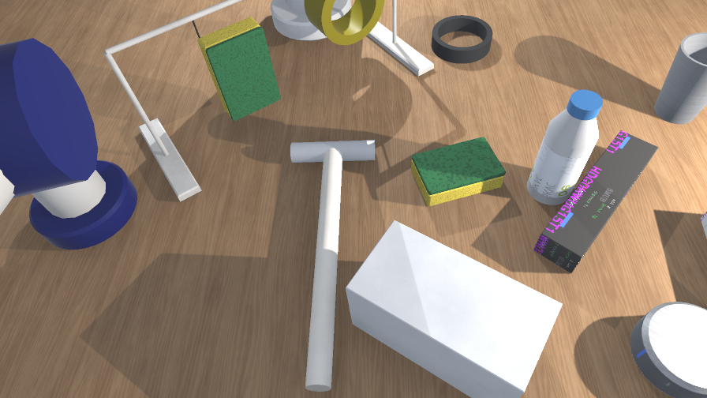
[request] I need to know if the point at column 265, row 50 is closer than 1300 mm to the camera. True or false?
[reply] true
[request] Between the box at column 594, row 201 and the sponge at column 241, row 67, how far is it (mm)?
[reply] 443 mm
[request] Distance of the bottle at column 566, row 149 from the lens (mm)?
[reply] 485 mm
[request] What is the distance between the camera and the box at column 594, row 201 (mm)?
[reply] 515 mm
